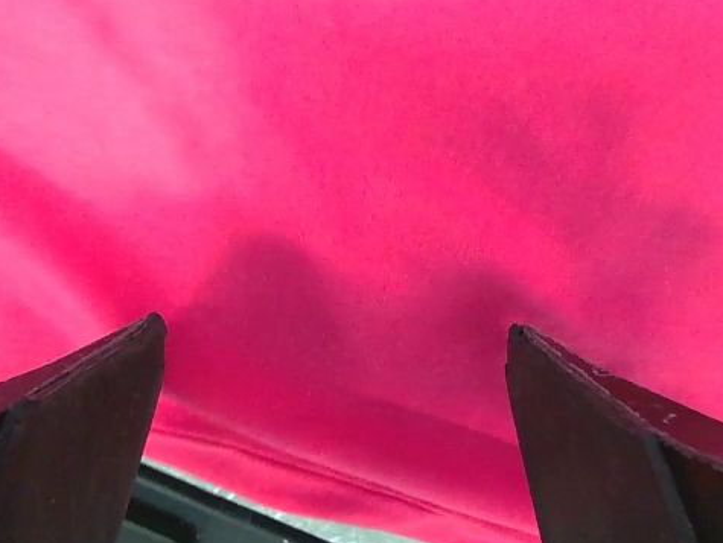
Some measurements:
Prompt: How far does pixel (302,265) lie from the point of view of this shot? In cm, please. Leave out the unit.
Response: 15.9

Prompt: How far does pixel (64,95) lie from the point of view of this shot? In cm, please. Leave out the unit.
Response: 14.6

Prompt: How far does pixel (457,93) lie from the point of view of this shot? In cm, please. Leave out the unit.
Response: 13.5

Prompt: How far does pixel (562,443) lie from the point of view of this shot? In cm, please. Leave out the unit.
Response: 10.8

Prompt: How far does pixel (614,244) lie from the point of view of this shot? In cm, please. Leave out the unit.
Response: 14.7

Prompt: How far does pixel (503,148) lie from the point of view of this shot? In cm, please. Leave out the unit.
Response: 13.9

